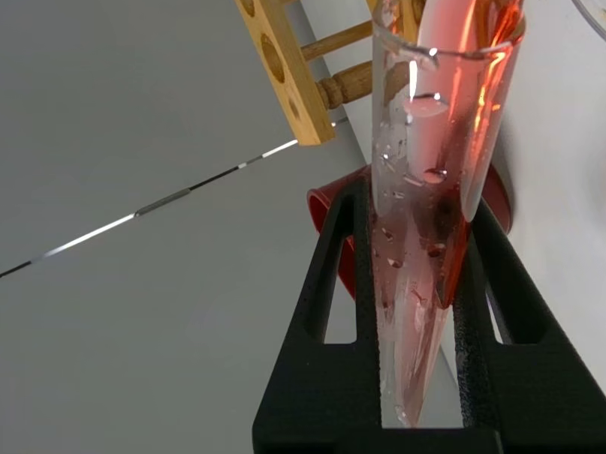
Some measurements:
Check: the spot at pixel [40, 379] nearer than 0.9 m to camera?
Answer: Yes
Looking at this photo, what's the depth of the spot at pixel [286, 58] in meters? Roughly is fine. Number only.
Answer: 0.20
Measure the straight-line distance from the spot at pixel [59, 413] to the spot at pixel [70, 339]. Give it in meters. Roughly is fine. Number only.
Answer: 0.06
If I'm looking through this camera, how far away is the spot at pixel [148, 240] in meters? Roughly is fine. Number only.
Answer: 0.43
